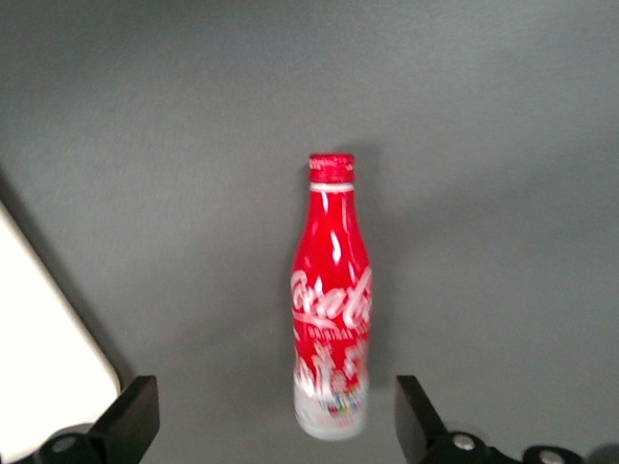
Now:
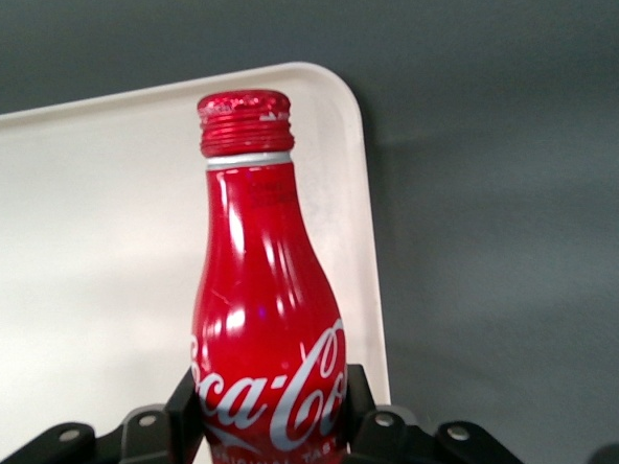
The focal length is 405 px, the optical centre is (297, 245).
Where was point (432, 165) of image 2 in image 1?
[23, 151]
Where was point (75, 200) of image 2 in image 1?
out of view
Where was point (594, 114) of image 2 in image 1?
[112, 71]
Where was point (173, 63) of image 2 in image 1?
out of view
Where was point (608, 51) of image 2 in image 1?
[97, 18]
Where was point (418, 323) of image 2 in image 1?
[75, 271]
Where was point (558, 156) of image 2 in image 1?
[104, 112]
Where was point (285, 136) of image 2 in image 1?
moved
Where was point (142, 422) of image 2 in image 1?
on the gripper
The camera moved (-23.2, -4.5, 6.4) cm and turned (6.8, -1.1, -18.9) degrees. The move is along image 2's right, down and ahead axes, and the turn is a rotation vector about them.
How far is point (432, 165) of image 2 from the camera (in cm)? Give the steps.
Match in image 1: (23, 151)
Lens distortion: small
Without the rotation = (23, 151) rotated by (-6.8, 1.1, 18.9) degrees = (78, 122)
Disparity in x = 78 - 432 = -354 px
Pixels from centre = 78 - 297 = -219 px
Depth = (focal length * move right - pixels from centre * move ahead) / disparity = (405 * (-23.2) - (-219) * 6.4) / (-354) = (-9396 - (-1401.6)) / (-354) = -7994.4 / (-354) = 22.6 cm
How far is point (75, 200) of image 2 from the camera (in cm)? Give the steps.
Match in image 1: out of view, so can't triangulate
Estimated depth: about 25.2 cm
